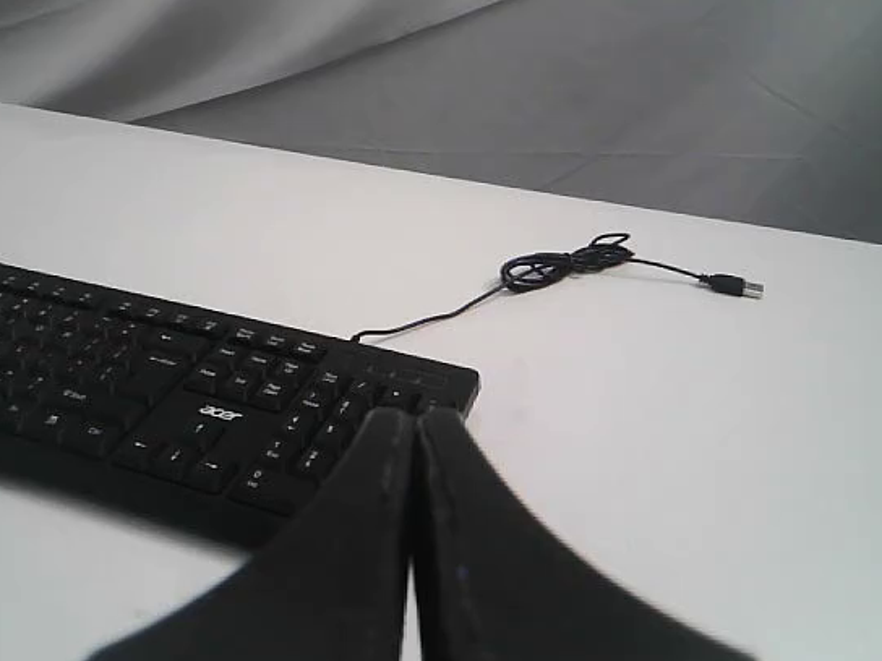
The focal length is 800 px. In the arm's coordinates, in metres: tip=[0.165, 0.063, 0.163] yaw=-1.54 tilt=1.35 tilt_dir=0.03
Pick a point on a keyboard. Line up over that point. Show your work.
Keyboard: at (127, 389)
Spot straight below the gripper: below the picture
Offset right in the picture ~ -0.134 m
Offset up in the picture ~ 0.229 m
Picture right, in the arm's axes = (cos(yaw), sin(yaw)) = (cos(-1.54), sin(-1.54)) = (0.031, -1.000)
Picture up, in the arm's axes = (-sin(yaw), cos(yaw)) = (1.000, 0.031)
Move = offset right * picture right + offset up * picture up = -0.134 * (0.031, -1.000) + 0.229 * (1.000, 0.031) = (0.225, 0.141) m
Target = tip + move = (0.165, 0.063) + (0.225, 0.141) = (0.390, 0.204) m
Length of the move = sqrt(0.225**2 + 0.141**2) = 0.266 m
Lined up before the move (within 0.02 m)? 0.266 >= 0.02, so no
